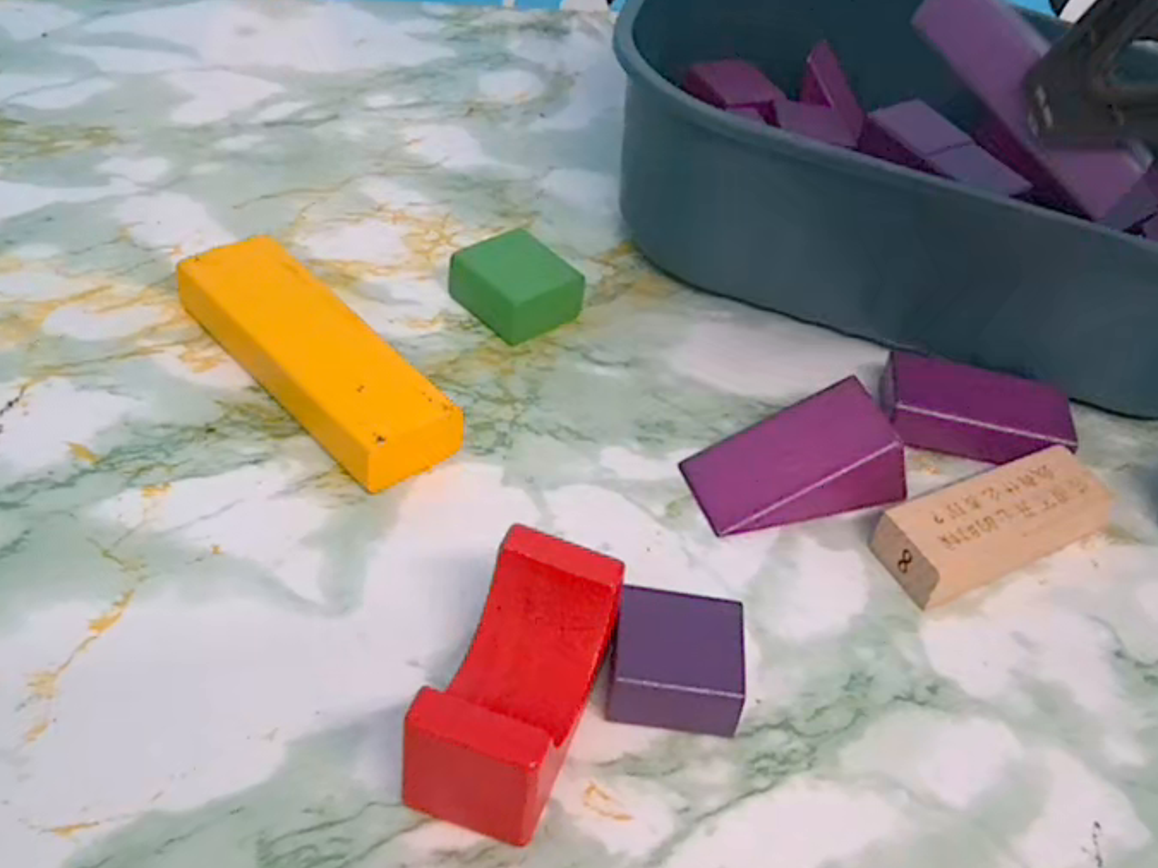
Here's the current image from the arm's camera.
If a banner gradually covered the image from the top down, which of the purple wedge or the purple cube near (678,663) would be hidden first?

The purple wedge

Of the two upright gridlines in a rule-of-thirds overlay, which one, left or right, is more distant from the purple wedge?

Left

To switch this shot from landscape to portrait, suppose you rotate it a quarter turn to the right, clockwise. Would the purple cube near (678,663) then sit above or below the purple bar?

Above

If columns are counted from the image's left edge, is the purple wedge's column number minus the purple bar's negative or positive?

Negative

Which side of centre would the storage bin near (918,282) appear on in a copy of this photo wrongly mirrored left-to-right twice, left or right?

Right

